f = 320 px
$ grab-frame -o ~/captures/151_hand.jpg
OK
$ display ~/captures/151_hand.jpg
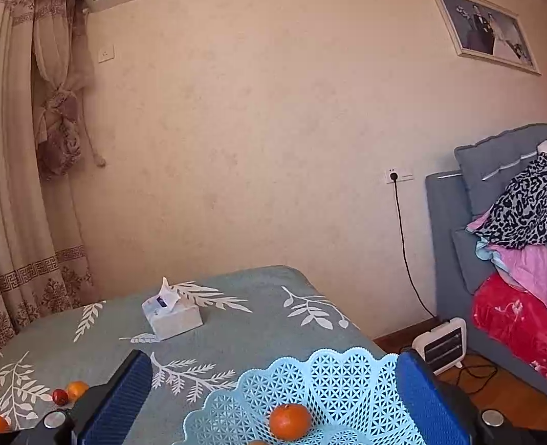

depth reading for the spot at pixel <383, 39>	1.51 m
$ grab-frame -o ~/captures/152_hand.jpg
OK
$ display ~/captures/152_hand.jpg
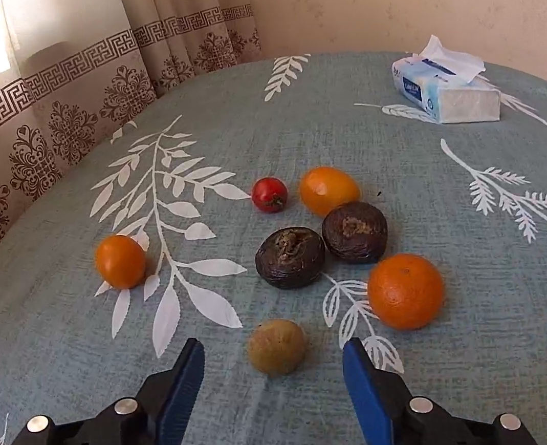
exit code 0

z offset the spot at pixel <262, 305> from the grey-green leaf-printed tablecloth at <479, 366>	0.06 m
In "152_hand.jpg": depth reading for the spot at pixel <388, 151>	0.27 m
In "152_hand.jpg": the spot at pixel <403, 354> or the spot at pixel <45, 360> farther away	the spot at pixel <45, 360>
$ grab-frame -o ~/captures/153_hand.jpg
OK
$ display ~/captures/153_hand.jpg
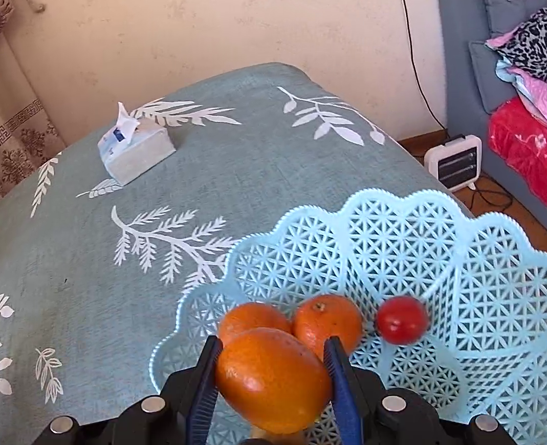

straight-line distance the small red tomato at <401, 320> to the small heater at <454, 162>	1.25 m
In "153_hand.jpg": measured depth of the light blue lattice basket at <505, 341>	0.12 m
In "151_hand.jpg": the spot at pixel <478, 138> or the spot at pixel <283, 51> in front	the spot at pixel <283, 51>
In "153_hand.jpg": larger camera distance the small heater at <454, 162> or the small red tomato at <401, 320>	the small heater
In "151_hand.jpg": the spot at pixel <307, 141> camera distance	1.47 m
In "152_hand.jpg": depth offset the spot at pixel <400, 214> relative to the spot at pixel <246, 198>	-0.05 m
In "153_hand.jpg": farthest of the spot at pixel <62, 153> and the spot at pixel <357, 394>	the spot at pixel <62, 153>
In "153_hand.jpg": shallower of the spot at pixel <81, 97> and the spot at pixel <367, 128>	the spot at pixel <367, 128>
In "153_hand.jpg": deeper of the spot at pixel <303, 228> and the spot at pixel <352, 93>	the spot at pixel <352, 93>
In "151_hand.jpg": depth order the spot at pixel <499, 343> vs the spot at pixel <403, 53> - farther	the spot at pixel <403, 53>
